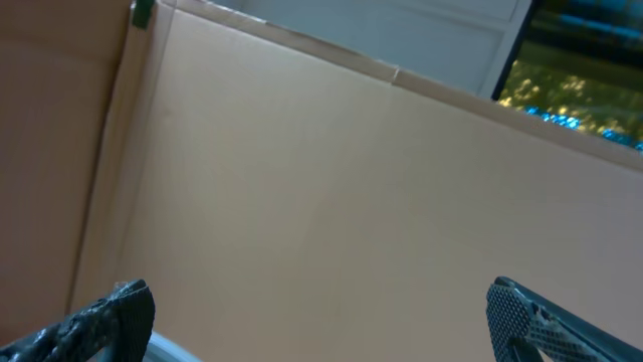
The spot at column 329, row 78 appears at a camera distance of 635mm.
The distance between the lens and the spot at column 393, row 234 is 649mm.
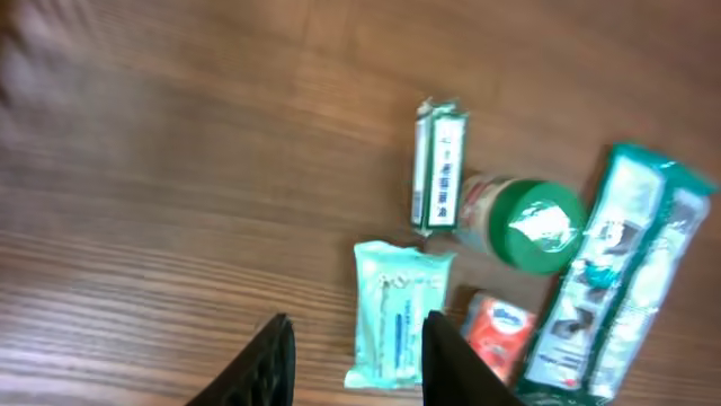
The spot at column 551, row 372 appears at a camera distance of 363mm.
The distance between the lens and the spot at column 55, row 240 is 244mm.
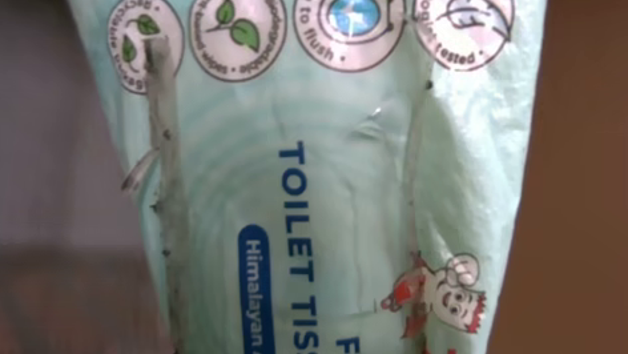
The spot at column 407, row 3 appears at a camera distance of 64mm.
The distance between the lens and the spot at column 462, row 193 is 65mm.
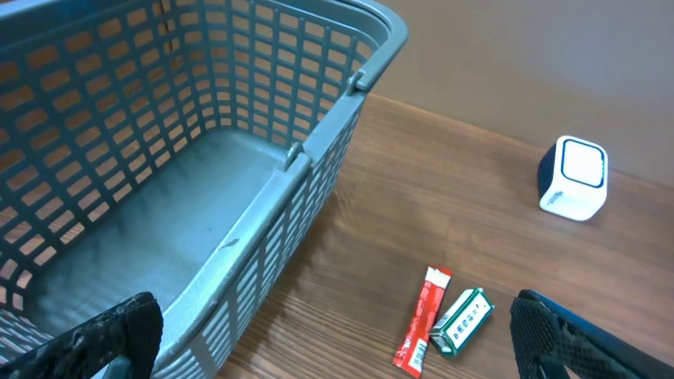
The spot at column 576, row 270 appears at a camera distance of 523mm.
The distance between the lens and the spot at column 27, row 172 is 330mm.
